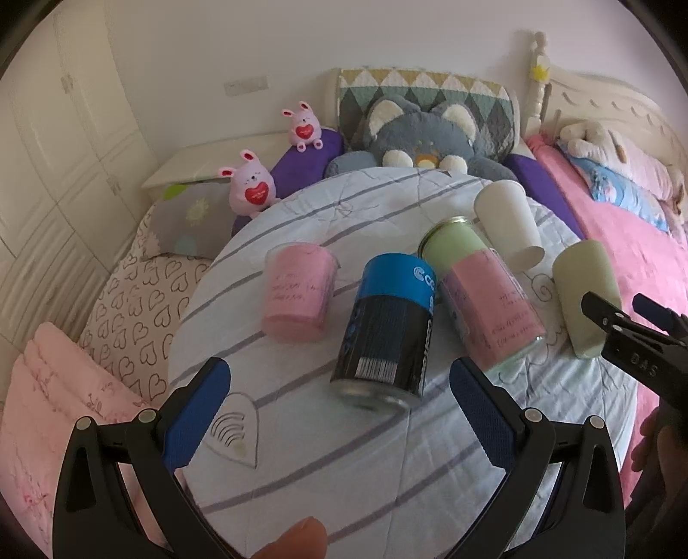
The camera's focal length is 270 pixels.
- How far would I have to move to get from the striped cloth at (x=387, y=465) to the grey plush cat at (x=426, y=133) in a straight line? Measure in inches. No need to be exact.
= 33
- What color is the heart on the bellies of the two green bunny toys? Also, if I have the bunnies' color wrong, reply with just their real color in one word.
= Pink
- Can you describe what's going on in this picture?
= A gripper with dark jaws is reaching over a pale striped cloth where several cups and cans are set out. Behind them sit plush toys and pillows, with white cabinets on the left and pink bedding on the right.
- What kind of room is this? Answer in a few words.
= A bedroom
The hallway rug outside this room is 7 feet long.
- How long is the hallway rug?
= The hallway rug is 7 feet long.
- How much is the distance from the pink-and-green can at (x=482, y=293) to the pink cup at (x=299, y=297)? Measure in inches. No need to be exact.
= 6
